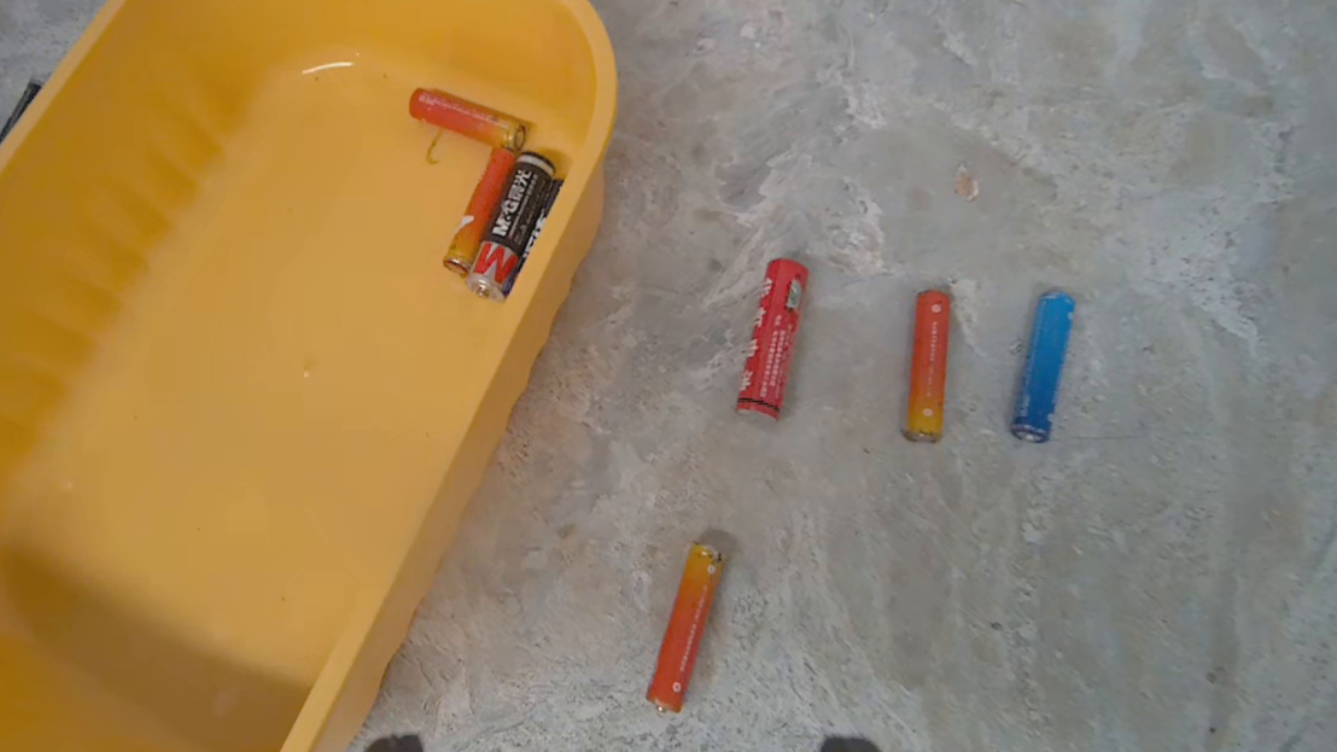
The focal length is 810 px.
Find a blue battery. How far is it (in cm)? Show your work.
Pixel: (1050, 338)
Opposite edges: (1028, 439), (1059, 291)
Apparent size = √((1059 − 1028)² + (439 − 291)²) = 151 px
Actual size ≈ 4.5 cm
Depth = focal length × actual size / apparent size = 810 × 4.5 / 151 = 24.1 cm
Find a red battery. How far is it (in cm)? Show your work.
Pixel: (784, 278)
Opposite edges: (757, 411), (791, 259)
Apparent size = √((791 − 757)² + (411 − 259)²) = 156 px
Actual size ≈ 4.7 cm
Depth = focal length × actual size / apparent size = 810 × 4.7 / 156 = 24.4 cm
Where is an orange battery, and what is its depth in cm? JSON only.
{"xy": [704, 570], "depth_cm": 23.5}
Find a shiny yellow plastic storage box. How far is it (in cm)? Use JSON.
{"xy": [140, 454], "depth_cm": 27.3}
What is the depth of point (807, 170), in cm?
28.4
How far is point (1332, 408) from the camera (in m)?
0.239
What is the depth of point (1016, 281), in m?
0.262
